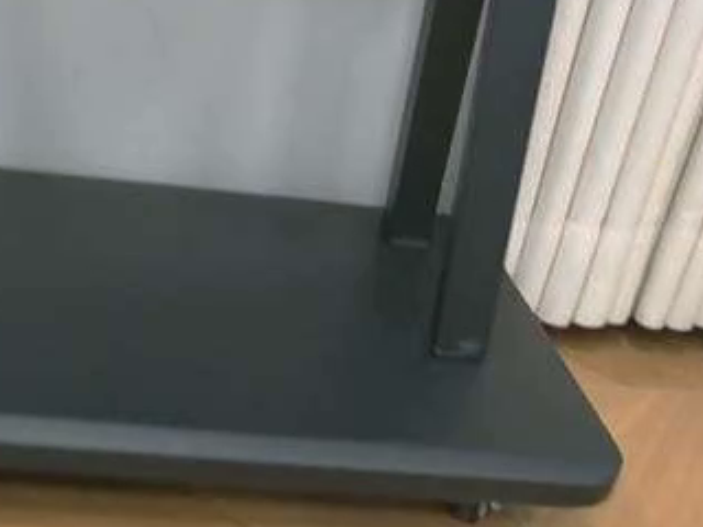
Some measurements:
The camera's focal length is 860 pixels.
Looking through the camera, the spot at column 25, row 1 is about 810 mm away.
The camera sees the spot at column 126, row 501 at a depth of 555 mm.
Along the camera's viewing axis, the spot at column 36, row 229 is 717 mm out.
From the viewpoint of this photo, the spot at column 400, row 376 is 601 mm away.
